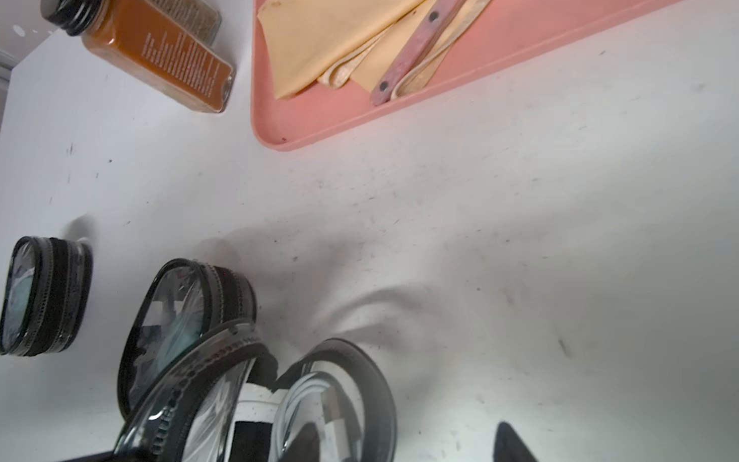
Which is farther out, the spot at (x=345, y=9) or the spot at (x=223, y=113)?
Answer:
the spot at (x=223, y=113)
For the spot at (x=161, y=216) and the spot at (x=37, y=165), whose distance to the camera is larger?
Answer:
the spot at (x=37, y=165)
What's the as-the-crow-flies distance from the spot at (x=345, y=9) to the spot at (x=223, y=113)? Round it.
Answer:
0.14 meters
Please compute the straight-line distance between the spot at (x=37, y=165) and the spot at (x=291, y=299). Round it.
Answer:
0.47 meters
does the camera sit more than 0.2 meters from the spot at (x=708, y=415)
Answer:
no
Work out how far the spot at (x=253, y=340) is from the camera's viewpoint. Round it.
Answer:
0.14 meters
Where along the depth axis is the spot at (x=291, y=299), counting from the camera? Round it.
Answer:
0.23 meters
